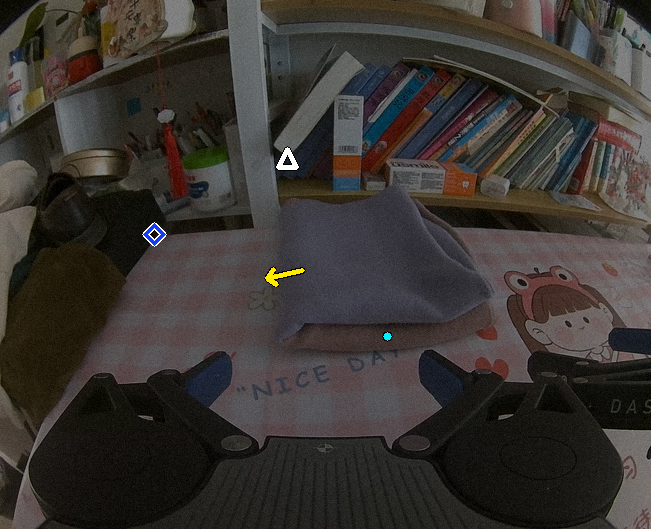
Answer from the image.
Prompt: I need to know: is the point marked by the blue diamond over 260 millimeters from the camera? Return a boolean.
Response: True

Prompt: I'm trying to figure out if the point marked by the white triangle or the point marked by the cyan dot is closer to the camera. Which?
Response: The point marked by the cyan dot.

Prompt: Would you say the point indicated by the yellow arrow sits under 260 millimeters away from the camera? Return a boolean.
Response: False

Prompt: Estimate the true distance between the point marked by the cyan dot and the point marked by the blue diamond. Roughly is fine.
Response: Roughly 396 millimeters.

